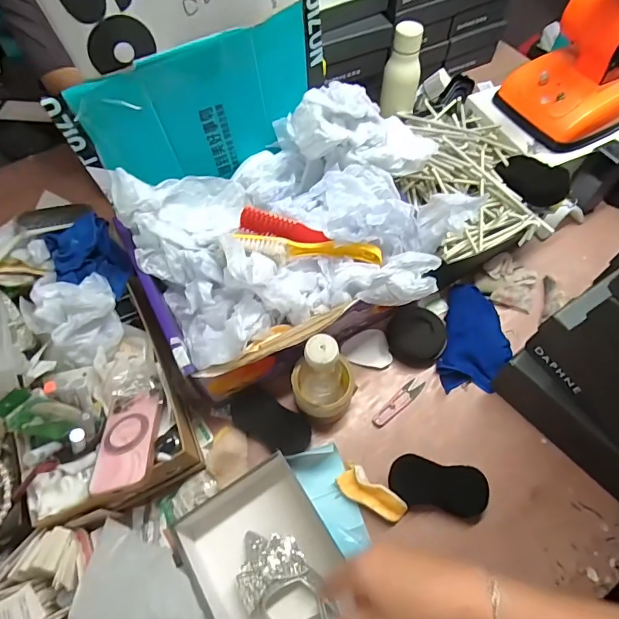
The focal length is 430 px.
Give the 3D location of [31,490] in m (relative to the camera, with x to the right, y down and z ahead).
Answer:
(-0.320, 0.209, 0.490)

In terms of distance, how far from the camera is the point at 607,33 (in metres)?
0.659

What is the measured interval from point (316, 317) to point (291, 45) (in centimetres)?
36.1

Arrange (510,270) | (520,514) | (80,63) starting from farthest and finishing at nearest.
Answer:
(510,270) > (520,514) > (80,63)

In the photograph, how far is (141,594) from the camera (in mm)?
411

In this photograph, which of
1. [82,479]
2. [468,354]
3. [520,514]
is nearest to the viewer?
[82,479]

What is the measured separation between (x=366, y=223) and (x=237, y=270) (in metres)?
0.186

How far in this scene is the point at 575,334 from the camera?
0.501 meters

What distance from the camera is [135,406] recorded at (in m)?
0.565

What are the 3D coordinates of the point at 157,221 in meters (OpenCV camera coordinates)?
(-0.208, -0.121, 0.584)

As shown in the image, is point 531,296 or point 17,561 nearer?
point 17,561

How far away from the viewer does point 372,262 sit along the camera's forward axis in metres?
0.604

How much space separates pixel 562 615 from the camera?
311 mm

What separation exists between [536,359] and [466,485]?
0.196 m

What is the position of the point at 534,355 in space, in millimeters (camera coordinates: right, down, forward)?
(306, 62, 578)

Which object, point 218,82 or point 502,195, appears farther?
point 502,195

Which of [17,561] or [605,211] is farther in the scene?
[605,211]

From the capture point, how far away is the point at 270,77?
0.580 meters

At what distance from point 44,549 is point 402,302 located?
0.517 meters

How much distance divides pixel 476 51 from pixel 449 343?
2.392ft

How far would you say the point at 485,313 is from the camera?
0.708 metres

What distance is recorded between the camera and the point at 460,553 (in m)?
0.573

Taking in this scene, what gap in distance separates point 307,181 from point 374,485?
0.463 meters
